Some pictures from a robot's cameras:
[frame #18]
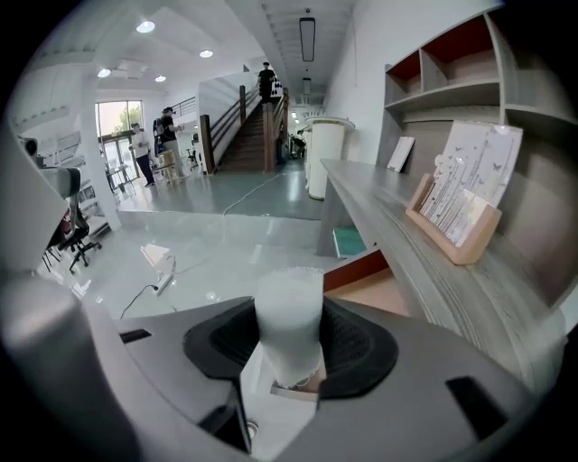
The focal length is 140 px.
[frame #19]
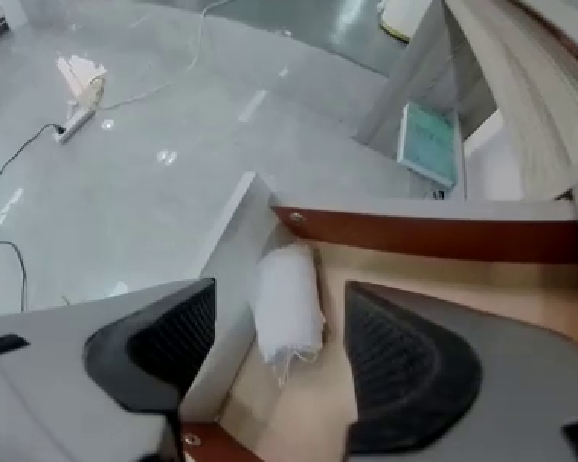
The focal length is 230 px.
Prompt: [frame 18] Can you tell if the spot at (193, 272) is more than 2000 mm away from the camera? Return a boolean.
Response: False

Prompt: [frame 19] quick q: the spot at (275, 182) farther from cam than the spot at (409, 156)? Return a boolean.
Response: True

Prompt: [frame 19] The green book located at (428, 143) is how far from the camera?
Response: 548 mm

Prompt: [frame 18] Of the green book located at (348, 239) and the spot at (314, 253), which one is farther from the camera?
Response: The spot at (314, 253)

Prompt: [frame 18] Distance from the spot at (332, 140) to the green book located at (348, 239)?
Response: 873 mm

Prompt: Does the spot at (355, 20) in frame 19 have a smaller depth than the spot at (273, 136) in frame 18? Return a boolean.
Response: True

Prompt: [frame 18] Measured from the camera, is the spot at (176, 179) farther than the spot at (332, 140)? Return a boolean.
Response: True

